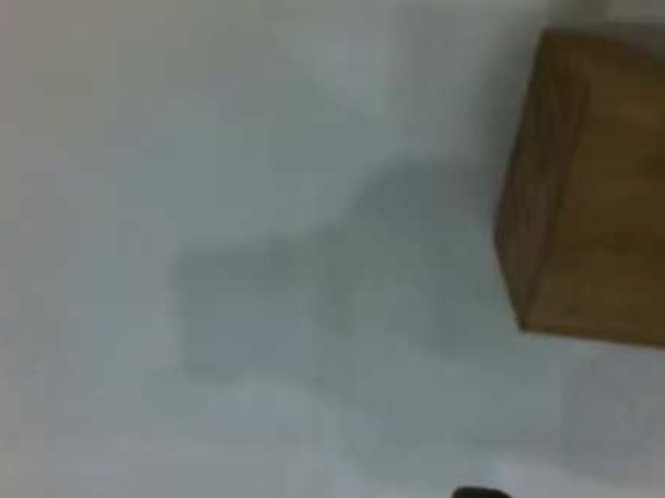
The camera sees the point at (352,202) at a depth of 5.8 inches.
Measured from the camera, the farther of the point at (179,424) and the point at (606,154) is the point at (179,424).
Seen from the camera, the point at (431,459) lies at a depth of 6.6 inches.
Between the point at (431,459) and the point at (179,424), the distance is 1.8 inches.
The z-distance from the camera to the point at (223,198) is 5.9 inches.
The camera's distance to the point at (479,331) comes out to 6.2 inches.
